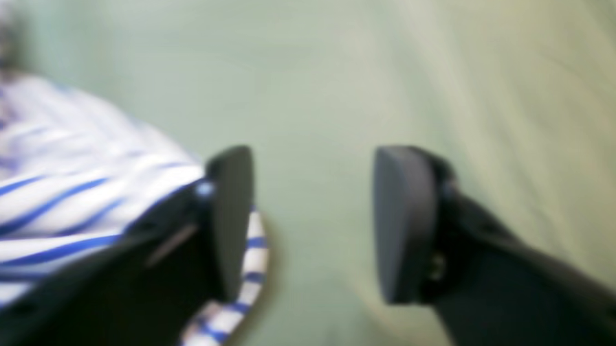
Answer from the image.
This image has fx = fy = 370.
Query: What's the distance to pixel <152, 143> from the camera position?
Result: Approximately 21.7cm.
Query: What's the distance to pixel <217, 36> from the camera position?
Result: Approximately 24.3cm.
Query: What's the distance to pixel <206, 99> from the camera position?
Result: Approximately 22.9cm.
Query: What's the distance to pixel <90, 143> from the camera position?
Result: Approximately 21.5cm.
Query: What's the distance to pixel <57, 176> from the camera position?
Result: Approximately 20.8cm.
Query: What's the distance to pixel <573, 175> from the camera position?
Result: Approximately 22.4cm.
